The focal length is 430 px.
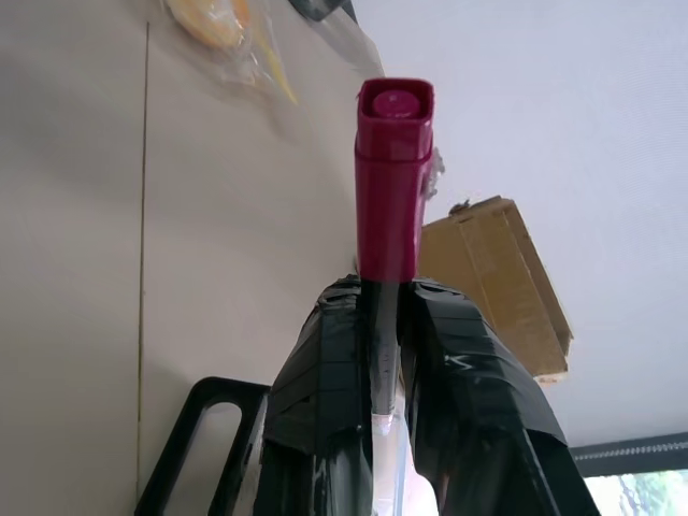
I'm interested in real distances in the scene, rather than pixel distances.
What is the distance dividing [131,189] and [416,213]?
0.621 ft

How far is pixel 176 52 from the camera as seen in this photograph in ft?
0.94

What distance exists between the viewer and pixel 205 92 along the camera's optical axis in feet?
0.98

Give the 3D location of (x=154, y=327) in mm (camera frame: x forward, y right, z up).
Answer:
(197, -86, -33)

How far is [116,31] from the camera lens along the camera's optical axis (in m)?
0.26

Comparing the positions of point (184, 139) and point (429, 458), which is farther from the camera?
point (184, 139)

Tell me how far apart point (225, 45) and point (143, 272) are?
187 mm

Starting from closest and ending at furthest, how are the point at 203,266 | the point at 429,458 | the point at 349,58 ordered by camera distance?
1. the point at 429,458
2. the point at 203,266
3. the point at 349,58

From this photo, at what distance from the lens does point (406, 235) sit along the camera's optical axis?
0.244ft

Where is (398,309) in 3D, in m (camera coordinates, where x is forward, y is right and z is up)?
(0.084, 0.012, -0.010)

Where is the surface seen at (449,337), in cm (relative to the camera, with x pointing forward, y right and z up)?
(6.7, 1.8, -1.3)

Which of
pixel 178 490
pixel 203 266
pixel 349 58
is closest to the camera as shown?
pixel 178 490

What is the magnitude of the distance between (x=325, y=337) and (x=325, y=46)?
57.7 cm

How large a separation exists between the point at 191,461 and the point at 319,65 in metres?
0.47

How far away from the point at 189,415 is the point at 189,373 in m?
0.02

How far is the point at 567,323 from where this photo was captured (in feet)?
1.04

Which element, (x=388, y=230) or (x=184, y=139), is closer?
(x=388, y=230)

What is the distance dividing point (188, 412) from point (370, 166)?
16.2 centimetres

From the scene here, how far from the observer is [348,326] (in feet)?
0.23

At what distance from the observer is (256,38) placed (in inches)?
13.23

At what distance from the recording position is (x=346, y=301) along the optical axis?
8.0cm

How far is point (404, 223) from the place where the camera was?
0.07 meters

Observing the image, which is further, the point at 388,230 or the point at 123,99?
the point at 123,99
